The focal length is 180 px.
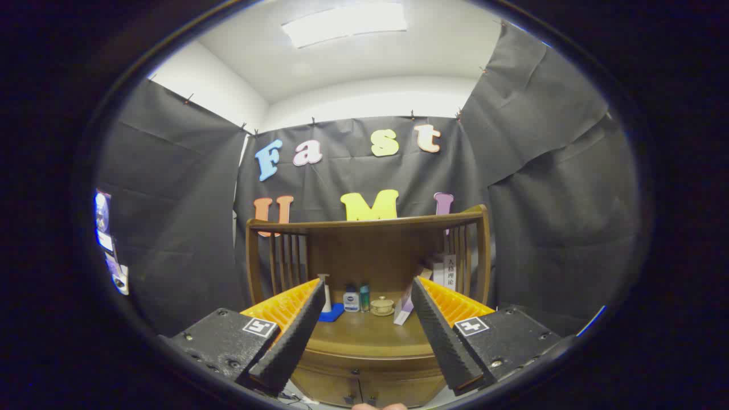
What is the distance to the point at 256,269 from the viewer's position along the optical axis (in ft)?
1.261

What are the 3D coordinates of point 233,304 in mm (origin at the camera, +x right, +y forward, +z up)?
(-914, 785, -747)

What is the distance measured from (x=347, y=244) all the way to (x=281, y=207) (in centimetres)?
65.0

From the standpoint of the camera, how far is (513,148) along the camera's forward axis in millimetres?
686

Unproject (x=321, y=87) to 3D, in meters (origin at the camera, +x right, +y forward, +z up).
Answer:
(-0.693, 2.016, 1.975)

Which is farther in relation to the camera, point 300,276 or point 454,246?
point 300,276

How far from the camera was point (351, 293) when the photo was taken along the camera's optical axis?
619mm

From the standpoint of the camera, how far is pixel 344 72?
1780 millimetres

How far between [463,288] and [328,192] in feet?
3.051

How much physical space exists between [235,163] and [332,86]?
187.6 cm

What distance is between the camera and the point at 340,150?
48.27 inches

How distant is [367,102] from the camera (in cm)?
174.8

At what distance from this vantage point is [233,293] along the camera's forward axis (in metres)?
0.829

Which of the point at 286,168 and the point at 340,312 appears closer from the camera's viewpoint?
the point at 340,312

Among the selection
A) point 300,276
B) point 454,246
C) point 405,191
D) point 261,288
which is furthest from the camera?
point 405,191

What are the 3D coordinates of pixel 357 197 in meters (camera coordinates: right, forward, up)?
(-0.073, 1.085, 0.066)

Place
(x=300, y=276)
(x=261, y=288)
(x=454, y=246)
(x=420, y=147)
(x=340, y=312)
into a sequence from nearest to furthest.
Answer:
(x=261, y=288)
(x=454, y=246)
(x=340, y=312)
(x=300, y=276)
(x=420, y=147)

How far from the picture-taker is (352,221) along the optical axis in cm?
36.4

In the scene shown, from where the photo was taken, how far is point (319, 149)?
1233 millimetres

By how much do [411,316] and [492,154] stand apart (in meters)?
1.078

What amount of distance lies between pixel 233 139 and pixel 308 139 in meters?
0.655

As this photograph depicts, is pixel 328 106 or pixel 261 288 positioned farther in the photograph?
pixel 328 106

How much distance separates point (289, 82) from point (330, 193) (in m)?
2.280
